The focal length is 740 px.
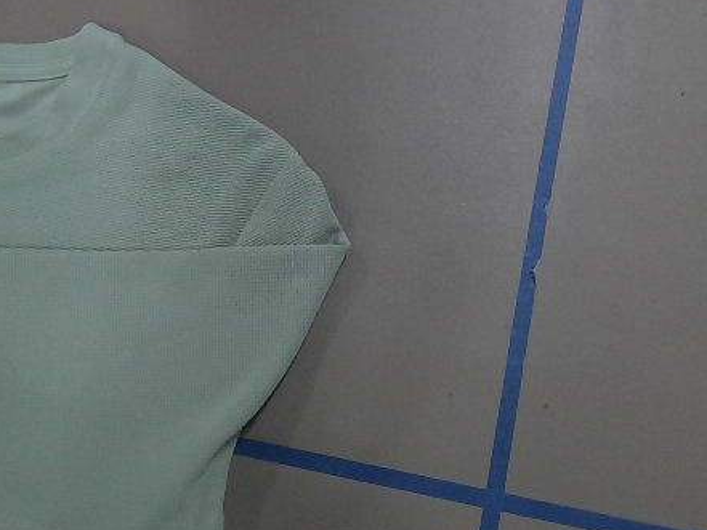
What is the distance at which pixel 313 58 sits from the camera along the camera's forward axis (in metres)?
0.47

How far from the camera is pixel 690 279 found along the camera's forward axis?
0.44 meters

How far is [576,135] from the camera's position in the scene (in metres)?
0.46

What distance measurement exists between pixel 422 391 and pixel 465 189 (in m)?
0.13

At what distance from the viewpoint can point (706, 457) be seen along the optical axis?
0.42 meters

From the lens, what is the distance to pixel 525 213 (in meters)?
0.45

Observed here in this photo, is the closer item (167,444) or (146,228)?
(167,444)

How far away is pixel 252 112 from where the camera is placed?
18.43 inches

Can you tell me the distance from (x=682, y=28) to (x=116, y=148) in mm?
370

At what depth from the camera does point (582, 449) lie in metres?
0.42

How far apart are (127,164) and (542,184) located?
258 millimetres

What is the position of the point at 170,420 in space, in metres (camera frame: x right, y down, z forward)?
(-0.104, 0.089, 0.427)

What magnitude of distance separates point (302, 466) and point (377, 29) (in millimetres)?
277

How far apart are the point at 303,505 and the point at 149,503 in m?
0.09

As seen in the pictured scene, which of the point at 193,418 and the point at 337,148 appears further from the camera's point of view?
the point at 337,148

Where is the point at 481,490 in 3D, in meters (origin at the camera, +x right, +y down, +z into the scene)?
(0.072, 0.126, 0.419)

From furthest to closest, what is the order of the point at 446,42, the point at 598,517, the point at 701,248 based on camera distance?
1. the point at 446,42
2. the point at 701,248
3. the point at 598,517

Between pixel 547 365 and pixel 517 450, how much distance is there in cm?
5.1

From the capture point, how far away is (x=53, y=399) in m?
0.43

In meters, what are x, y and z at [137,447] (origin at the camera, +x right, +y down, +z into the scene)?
(-0.123, 0.104, 0.425)

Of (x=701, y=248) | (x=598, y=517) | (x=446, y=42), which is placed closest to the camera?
(x=598, y=517)

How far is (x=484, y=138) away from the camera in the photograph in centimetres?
46.1

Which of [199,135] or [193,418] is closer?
[193,418]
